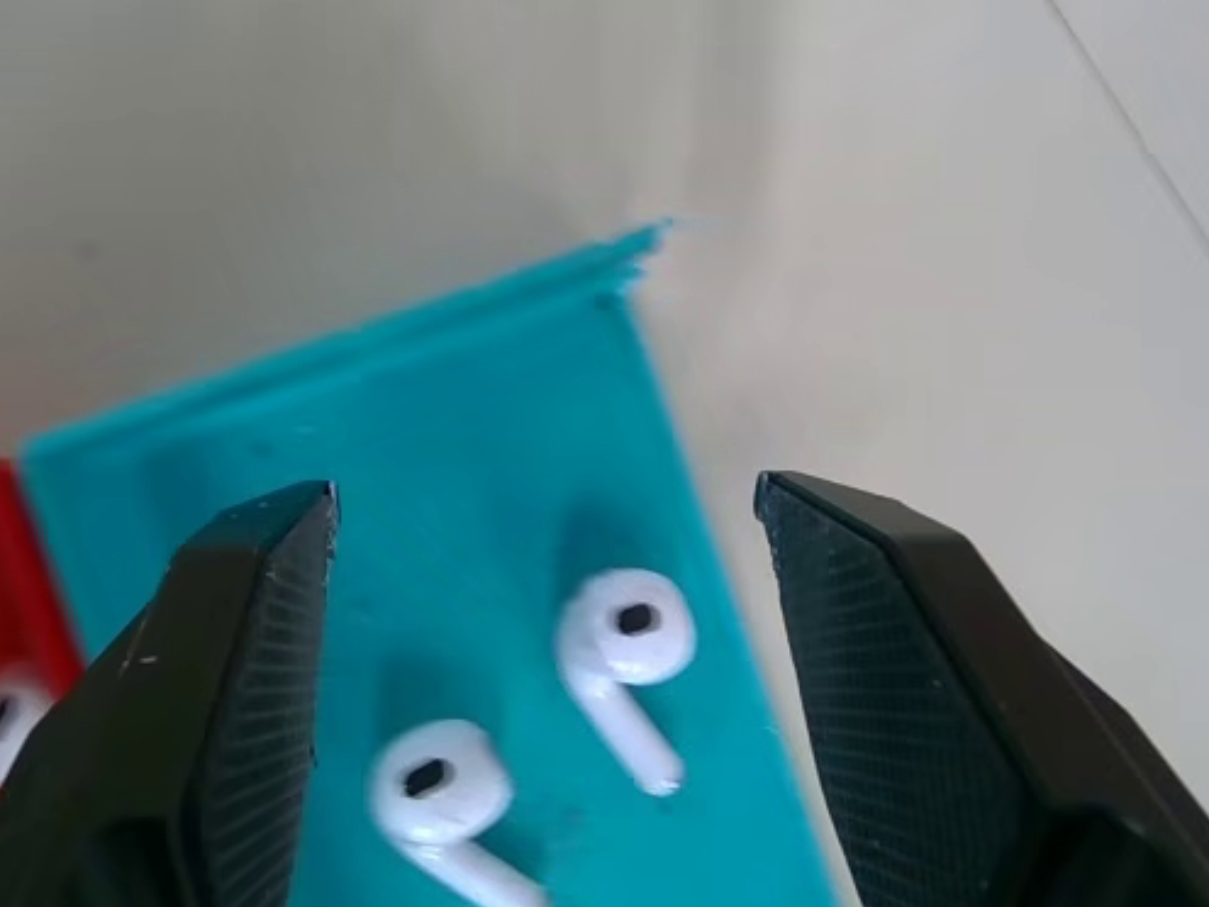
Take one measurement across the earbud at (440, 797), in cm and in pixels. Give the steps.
Actual size ≈ 2.7 cm
Endpoints: (418, 727), (474, 901)
Size in the image = √((474 - 418)² + (901 - 727)²) = 183 px
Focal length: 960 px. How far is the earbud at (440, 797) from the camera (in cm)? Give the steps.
Distance = focal length × actual size / size in the image = 960 × 2.7 / 183 = 14.2 cm
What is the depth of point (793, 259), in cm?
15.9
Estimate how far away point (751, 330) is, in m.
0.157
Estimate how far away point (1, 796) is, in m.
0.061
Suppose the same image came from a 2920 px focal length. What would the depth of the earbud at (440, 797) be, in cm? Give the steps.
Distance = focal length × actual size / size in the image = 2920 × 2.7 / 183 = 43.1 cm
